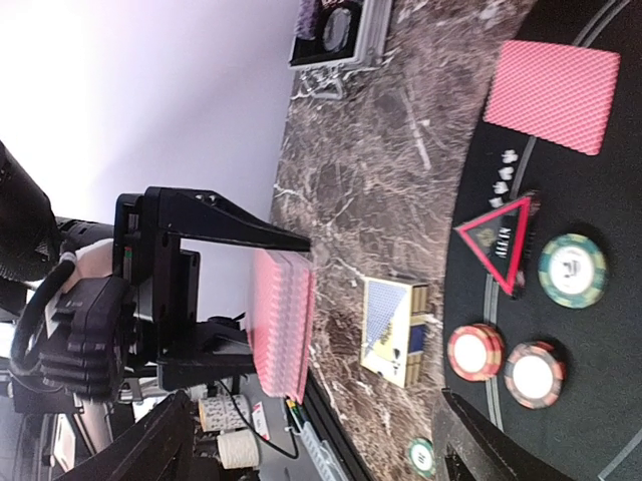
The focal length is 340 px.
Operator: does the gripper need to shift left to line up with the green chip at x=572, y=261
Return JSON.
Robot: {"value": false}
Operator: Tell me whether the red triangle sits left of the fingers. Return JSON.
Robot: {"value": false}
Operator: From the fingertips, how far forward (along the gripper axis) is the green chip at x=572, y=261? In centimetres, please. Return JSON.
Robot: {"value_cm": 6.9}
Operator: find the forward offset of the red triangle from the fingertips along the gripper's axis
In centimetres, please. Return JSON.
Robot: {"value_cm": 11.1}
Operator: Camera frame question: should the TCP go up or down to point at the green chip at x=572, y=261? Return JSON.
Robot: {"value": "up"}
